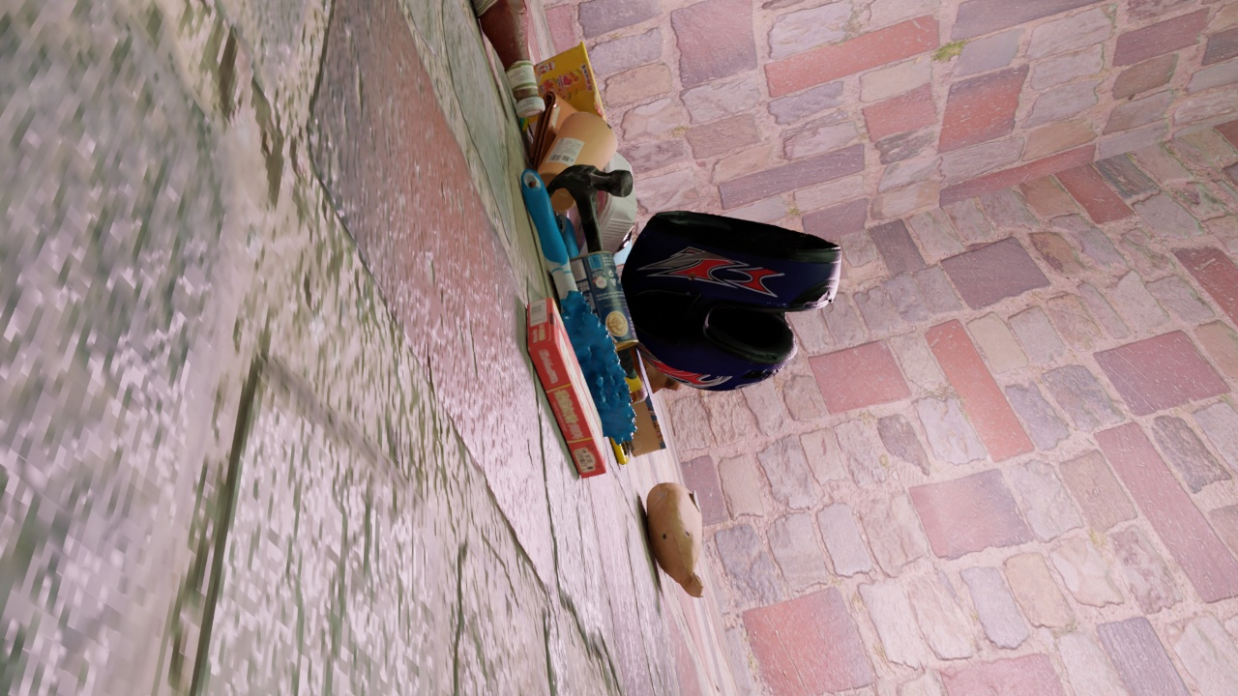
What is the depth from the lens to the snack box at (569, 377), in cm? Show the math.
Edge pixels: (530, 302), (597, 475)
True size parallel to the image plane ≈ 16.5 cm
Size in the image = √((597 - 530)² + (475 - 302)²) = 186 px
Focal length ≈ 890 px
Distance = focal length × true size / size in the image = 890 × 16.5 / 186 = 79.0 cm
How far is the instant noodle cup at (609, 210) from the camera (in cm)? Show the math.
Edge pixels: (619, 152), (619, 256)
True size parallel to the image plane ≈ 14.8 cm
Size in the image = 256 - 152 = 104 px
Distance = focal length × true size / size in the image = 890 × 14.8 / 104 = 126.7 cm
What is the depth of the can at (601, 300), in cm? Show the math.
Edge pixels: (588, 253), (625, 348)
True size parallel to the image plane ≈ 11.7 cm
Size in the image = √((625 - 588)² + (348 - 253)²) = 102 px
Distance = focal length × true size / size in the image = 890 × 11.7 / 102 = 102.1 cm
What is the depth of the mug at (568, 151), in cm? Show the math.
Edge pixels: (614, 132), (552, 204)
True size parallel to the image plane ≈ 11.9 cm
Size in the image = √((614 - 552)² + (204 - 132)²) = 95 px
Distance = focal length × true size / size in the image = 890 × 11.9 / 95 = 111.5 cm
